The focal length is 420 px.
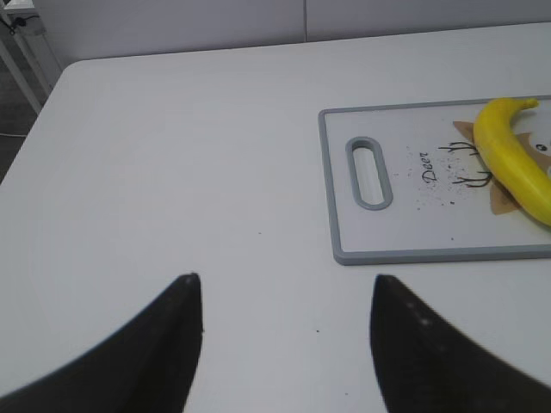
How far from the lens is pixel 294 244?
419 millimetres

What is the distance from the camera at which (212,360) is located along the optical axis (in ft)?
1.150

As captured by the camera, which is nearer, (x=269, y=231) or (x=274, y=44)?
(x=269, y=231)

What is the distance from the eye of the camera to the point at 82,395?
0.065m

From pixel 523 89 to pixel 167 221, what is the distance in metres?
0.476

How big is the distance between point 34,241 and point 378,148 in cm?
38.7

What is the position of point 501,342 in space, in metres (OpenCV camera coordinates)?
(0.180, 0.120, 0.343)

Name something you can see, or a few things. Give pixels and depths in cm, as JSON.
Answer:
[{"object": "board", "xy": [414, 249], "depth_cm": 39.8}]

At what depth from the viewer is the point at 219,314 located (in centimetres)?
37.6

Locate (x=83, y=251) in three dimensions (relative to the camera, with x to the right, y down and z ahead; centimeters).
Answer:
(-19.8, 5.9, 43.2)

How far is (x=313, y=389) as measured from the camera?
12.97 inches

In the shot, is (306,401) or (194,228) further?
(194,228)

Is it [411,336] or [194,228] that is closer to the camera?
[411,336]

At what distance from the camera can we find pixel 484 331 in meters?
0.350

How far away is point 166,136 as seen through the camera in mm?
543

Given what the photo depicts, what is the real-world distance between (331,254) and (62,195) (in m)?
0.313

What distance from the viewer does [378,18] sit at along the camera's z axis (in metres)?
0.657

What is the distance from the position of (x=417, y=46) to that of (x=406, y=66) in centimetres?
5.7
